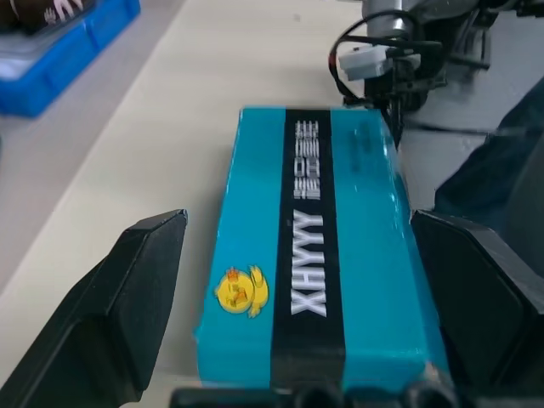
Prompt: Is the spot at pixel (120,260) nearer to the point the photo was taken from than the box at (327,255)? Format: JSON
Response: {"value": true}

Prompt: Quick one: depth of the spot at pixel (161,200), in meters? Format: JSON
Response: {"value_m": 0.345}

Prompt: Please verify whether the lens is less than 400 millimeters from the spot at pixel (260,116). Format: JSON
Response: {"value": true}

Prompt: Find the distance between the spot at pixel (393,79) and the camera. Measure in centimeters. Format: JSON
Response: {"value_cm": 33.3}

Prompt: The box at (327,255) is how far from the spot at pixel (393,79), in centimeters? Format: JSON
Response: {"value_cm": 21.1}

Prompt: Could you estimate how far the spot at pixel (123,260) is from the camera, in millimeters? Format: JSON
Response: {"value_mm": 68}

